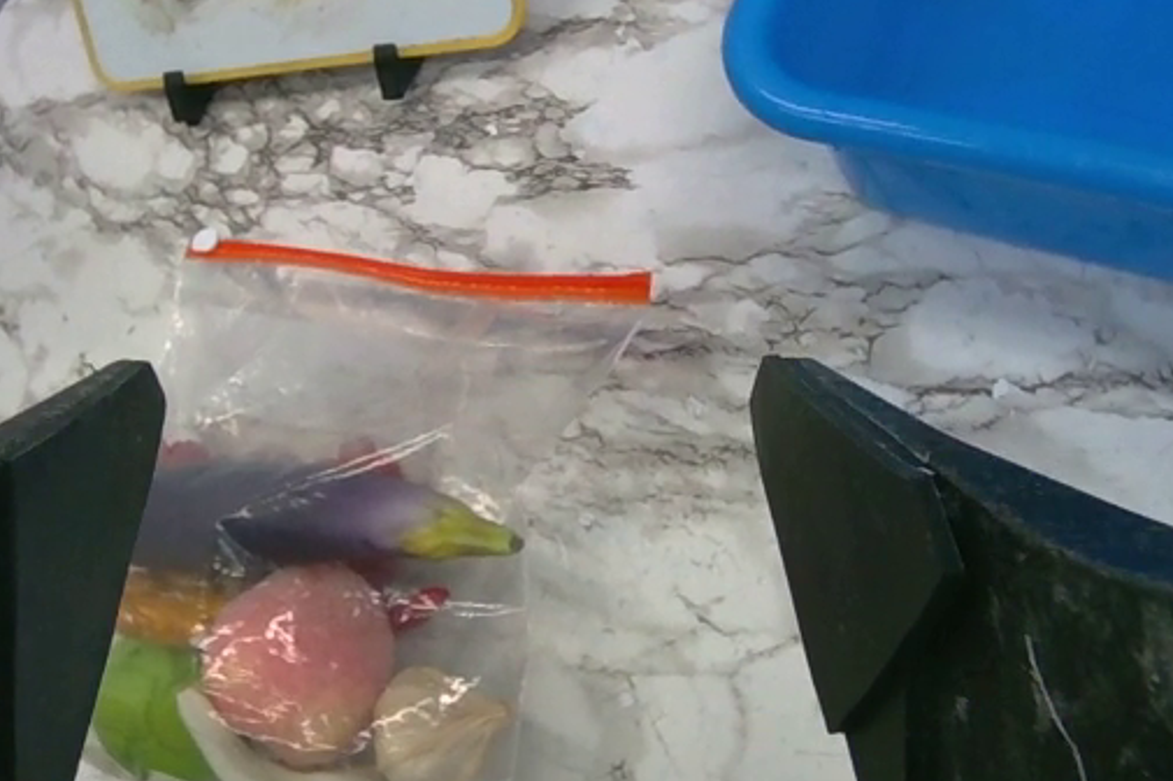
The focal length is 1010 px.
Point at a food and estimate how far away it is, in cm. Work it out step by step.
Location: (303, 638)
Edge pixels: (225, 607), (373, 703)
Size in the image = √((373 - 225)² + (703 - 607)²) = 176 px
Real size ≈ 6.6 cm
Depth = focal length · real size / size in the image = 1010 · 6.6 / 176 = 37.9 cm
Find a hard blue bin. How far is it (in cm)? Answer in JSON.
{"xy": [1109, 10], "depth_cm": 43.7}
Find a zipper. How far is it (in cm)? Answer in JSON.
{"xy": [479, 284], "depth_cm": 50.2}
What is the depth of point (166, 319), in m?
0.575
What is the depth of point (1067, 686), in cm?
7.1
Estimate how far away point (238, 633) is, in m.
0.373
